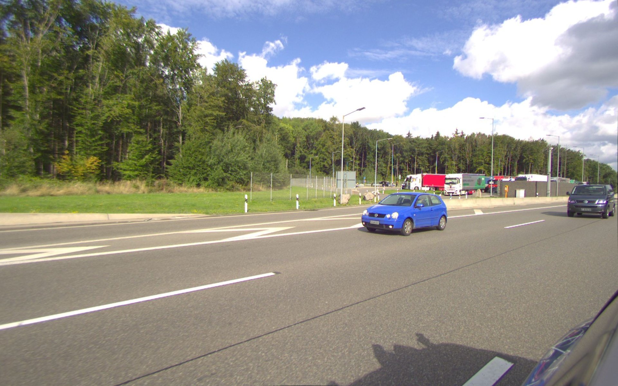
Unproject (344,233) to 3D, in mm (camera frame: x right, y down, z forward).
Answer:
(1341, 1426, 10683)

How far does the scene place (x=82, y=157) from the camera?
1390 inches

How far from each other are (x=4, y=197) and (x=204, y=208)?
12598 mm

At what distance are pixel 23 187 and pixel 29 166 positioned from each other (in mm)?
11838

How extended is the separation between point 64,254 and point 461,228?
500 inches

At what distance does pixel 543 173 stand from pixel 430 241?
7706cm

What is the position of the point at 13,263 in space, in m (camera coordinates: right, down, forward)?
(-5.70, 1.40, 6.25)

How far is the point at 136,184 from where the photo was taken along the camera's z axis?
117 ft

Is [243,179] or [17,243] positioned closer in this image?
[17,243]

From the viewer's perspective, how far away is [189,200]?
23.1 m

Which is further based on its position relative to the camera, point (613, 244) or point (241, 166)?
point (241, 166)

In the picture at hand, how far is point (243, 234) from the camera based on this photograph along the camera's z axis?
10561 mm

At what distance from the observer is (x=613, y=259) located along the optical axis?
700 centimetres

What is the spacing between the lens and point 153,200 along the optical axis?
71.3 ft

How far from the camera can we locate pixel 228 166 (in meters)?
40.2

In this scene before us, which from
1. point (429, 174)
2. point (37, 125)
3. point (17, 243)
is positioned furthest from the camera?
point (429, 174)

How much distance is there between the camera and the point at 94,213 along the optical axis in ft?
52.1

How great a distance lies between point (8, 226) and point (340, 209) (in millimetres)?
18127

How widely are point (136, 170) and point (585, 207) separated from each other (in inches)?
1624

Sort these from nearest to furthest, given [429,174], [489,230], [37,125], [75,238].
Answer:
[75,238] → [489,230] → [37,125] → [429,174]

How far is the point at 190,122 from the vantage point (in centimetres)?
4779

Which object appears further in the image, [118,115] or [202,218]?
[118,115]

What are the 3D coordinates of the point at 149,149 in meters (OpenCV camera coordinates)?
(-21.06, -5.26, 43.32)
